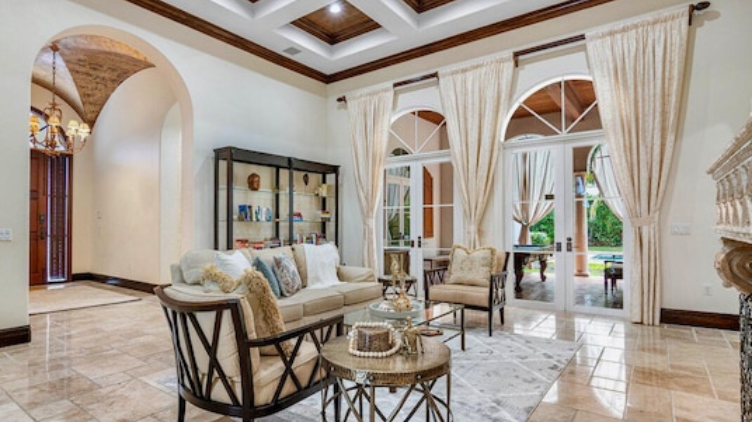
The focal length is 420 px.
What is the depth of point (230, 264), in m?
3.897
